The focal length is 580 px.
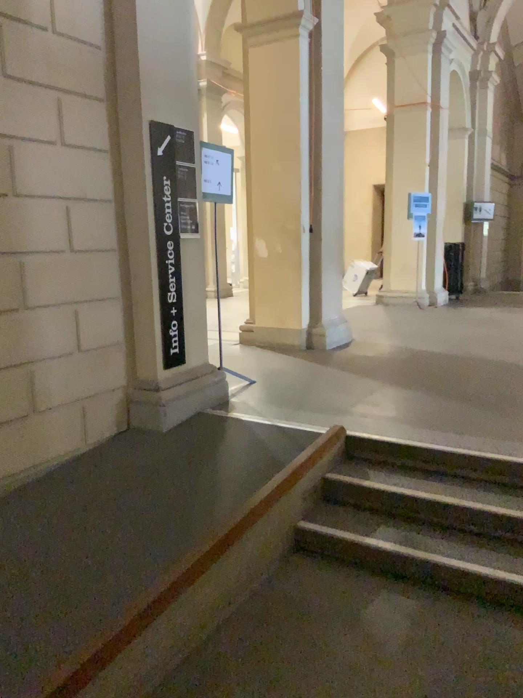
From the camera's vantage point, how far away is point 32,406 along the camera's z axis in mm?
3051

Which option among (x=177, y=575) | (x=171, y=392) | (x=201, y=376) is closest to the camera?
(x=177, y=575)

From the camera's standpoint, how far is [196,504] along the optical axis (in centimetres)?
271

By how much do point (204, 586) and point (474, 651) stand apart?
1.04m

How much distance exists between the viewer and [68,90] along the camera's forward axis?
3.10m

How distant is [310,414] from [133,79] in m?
2.31

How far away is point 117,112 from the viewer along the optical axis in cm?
335

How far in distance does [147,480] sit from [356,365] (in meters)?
2.24

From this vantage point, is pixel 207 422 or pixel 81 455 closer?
pixel 81 455

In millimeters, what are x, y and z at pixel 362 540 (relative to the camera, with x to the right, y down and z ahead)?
(463, 894, 2707)

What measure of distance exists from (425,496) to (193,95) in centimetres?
279

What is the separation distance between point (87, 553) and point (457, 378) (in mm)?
3038

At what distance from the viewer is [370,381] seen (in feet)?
14.4

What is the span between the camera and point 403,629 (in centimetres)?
230

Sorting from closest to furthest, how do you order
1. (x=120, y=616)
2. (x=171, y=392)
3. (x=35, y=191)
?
1. (x=120, y=616)
2. (x=35, y=191)
3. (x=171, y=392)

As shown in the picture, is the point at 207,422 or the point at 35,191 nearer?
the point at 35,191

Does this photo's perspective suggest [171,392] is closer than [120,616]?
No

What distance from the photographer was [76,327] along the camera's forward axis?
10.7 feet

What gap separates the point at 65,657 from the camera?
1826 millimetres

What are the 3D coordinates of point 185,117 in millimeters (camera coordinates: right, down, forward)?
(-495, -1469, 3734)

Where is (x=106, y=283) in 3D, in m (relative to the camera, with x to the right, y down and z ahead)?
(-0.92, -0.37, 3.45)

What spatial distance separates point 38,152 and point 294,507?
2.21 metres

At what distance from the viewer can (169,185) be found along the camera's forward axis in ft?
12.1
